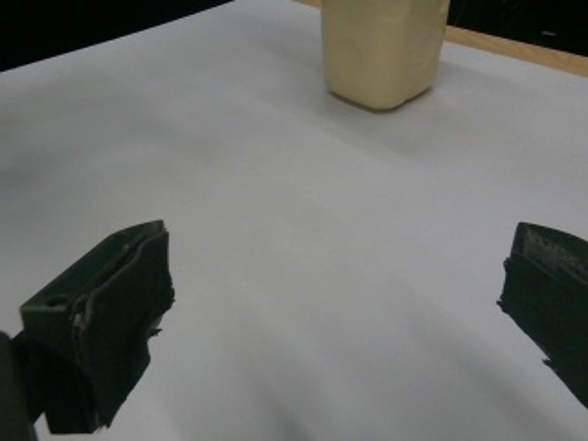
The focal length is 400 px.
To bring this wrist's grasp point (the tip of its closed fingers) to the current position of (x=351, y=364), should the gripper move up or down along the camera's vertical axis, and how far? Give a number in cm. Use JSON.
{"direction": "down", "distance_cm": 5.9}

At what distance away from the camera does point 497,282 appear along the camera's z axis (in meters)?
0.206

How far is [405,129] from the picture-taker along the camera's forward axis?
0.316 meters

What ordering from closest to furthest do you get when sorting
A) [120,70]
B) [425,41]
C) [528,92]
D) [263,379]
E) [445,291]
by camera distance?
[263,379]
[445,291]
[425,41]
[528,92]
[120,70]

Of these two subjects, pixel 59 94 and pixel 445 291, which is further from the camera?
pixel 59 94

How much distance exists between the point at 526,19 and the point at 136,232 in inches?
83.92

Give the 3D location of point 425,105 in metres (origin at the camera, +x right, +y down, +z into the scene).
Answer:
(0.112, -0.098, 0.339)

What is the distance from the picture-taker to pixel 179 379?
7.18 inches

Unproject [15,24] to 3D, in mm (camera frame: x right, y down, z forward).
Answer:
(-447, -315, 638)

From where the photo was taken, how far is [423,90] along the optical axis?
347mm

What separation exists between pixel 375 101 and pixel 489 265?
16.9 centimetres

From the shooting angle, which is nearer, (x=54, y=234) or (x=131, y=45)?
(x=54, y=234)

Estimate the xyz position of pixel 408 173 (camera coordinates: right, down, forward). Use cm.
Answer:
(8.0, -3.2, 27.6)

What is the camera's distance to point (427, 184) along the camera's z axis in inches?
10.48

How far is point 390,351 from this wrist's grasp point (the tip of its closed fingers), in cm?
9.6

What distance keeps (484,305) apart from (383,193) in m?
0.096

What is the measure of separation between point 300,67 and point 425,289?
29.4cm

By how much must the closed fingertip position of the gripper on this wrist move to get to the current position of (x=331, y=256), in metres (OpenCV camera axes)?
(0.012, 0.014, 0.116)

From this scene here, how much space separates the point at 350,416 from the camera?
0.541 ft

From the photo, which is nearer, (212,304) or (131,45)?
(212,304)

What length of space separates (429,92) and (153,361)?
0.310m

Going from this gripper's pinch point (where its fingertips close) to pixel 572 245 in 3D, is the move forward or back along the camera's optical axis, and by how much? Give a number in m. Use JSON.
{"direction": "back", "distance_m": 0.036}

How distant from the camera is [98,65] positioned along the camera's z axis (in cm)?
46.4

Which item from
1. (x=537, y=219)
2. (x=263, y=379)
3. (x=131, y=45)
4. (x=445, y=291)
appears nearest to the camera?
(x=263, y=379)

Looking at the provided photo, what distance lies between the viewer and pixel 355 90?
33.3cm

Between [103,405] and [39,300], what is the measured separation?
0.021 metres

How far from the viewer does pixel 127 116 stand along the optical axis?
36.8 centimetres
